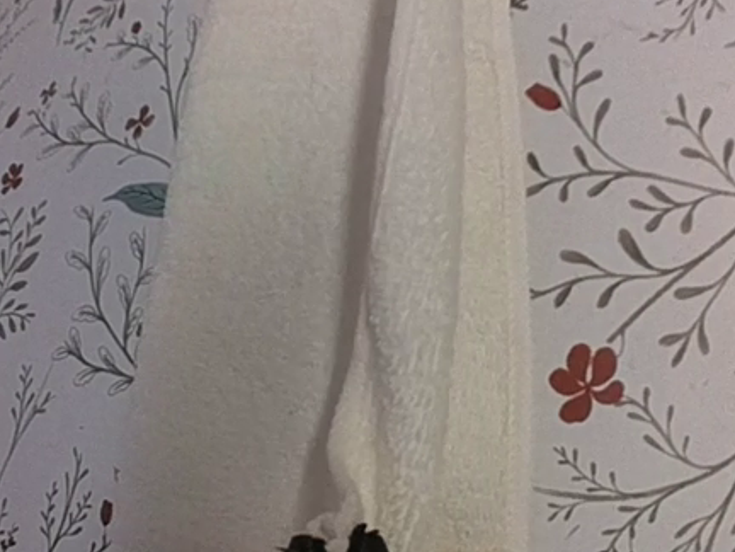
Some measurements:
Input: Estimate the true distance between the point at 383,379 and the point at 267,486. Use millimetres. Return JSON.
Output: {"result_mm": 54}
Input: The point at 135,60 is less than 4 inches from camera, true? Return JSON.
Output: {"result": false}
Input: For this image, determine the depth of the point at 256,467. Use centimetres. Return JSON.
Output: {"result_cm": 15.3}
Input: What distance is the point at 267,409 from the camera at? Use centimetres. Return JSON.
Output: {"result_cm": 15.6}
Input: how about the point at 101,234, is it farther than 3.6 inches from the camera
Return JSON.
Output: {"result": true}
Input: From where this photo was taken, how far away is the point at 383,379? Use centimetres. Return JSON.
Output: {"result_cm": 12.4}
